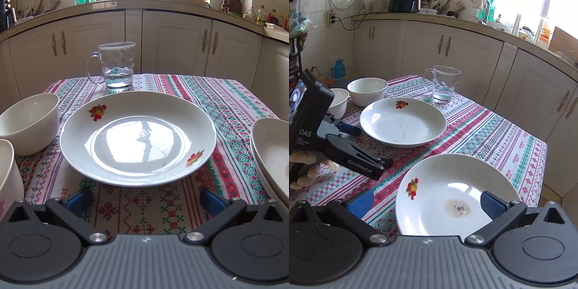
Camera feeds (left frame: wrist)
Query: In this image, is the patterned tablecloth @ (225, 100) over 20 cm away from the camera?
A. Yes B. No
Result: A.
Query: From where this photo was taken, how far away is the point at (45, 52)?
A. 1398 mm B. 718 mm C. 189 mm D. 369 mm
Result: B.
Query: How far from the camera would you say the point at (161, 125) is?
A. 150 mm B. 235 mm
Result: B.
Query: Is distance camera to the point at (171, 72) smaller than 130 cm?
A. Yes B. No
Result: A.
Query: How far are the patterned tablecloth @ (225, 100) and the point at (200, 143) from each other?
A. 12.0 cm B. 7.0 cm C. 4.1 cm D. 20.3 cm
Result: D.
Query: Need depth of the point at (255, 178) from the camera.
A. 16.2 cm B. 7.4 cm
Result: A.
